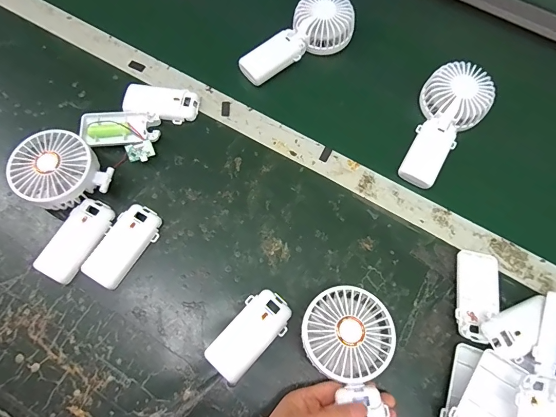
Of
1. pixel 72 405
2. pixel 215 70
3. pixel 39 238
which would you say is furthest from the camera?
pixel 215 70

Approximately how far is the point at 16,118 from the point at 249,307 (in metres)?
0.390

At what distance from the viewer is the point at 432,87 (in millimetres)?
497

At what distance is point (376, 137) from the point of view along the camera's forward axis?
532 mm

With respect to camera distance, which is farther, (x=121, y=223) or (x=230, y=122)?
(x=230, y=122)

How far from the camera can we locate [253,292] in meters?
0.400

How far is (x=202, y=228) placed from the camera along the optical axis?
426 millimetres

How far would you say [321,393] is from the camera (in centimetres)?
34.4

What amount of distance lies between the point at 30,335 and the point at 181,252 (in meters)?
0.171

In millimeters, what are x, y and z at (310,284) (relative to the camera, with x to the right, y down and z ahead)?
(35, 84, 406)

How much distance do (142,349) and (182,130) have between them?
0.265 m

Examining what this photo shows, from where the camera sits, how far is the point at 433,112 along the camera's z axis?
0.491 m

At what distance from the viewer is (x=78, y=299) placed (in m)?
0.392

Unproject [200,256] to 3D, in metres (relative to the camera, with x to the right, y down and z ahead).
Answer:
(-0.087, 0.054, 0.415)

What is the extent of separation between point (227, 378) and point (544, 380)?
29.6cm

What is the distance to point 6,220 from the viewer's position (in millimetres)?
426

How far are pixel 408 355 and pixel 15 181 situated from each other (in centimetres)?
46.1

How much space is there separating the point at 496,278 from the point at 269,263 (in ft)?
0.826

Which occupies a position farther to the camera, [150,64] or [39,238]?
[150,64]

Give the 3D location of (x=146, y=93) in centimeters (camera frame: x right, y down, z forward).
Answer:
(-16.9, -14.8, 47.3)

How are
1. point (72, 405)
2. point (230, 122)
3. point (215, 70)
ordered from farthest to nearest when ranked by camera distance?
point (215, 70), point (230, 122), point (72, 405)

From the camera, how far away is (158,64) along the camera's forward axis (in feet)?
1.704

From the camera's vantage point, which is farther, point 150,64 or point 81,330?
point 150,64
